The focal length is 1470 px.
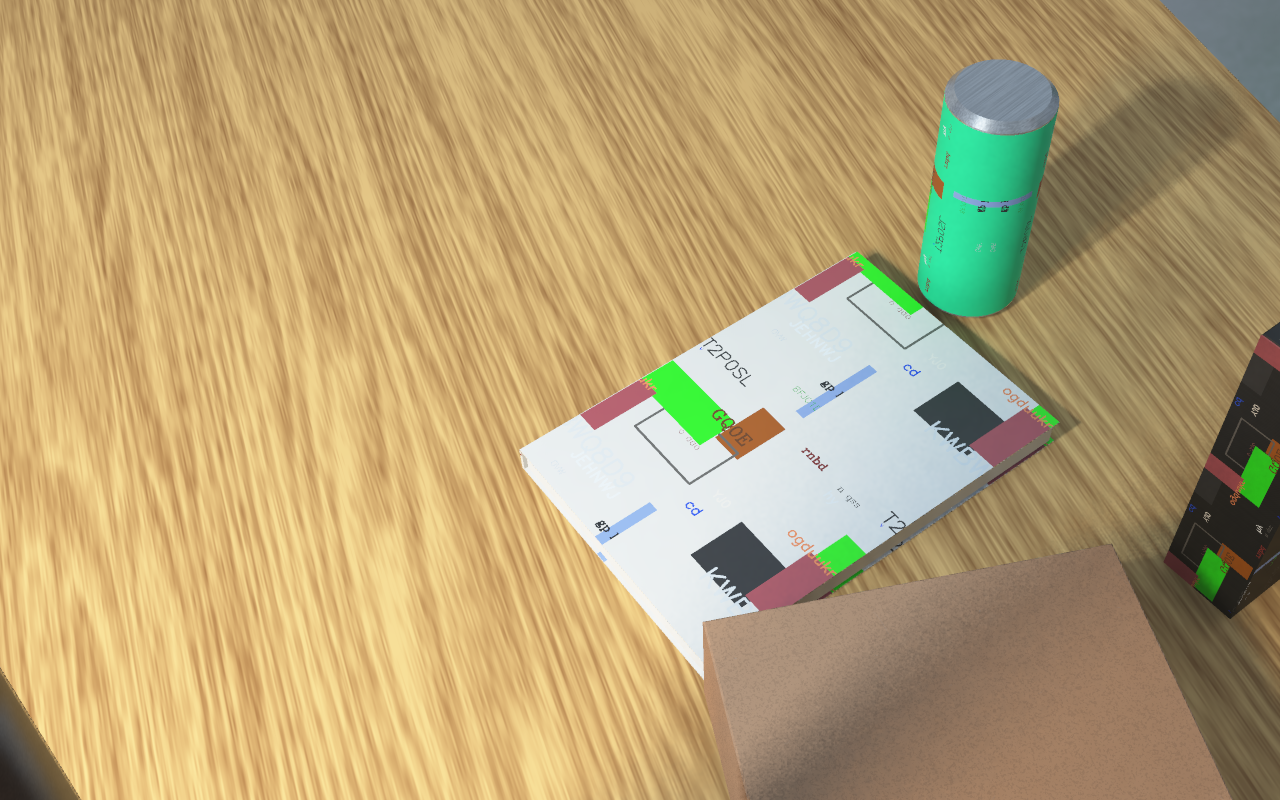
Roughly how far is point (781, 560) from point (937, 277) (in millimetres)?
188

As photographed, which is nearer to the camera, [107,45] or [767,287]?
[767,287]

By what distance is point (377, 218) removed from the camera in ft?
2.778

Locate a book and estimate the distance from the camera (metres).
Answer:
[785,452], 0.710 metres

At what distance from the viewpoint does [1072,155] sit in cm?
85.4

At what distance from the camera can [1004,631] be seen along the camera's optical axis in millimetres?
590

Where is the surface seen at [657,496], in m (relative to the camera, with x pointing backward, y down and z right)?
(-0.697, 0.046, 0.008)

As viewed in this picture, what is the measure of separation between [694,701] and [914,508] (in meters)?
0.138

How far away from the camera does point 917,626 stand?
0.593 meters

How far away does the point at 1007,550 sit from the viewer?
2.257 ft

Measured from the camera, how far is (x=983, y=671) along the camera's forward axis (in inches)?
22.80

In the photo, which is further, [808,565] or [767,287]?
[767,287]

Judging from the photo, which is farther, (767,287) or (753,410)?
(767,287)

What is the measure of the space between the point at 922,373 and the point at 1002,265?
0.070 m

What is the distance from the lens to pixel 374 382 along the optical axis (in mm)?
769

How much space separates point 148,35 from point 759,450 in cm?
52.7

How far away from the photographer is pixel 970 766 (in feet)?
1.820

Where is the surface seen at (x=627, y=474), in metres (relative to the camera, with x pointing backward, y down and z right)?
(-0.706, 0.036, -0.006)
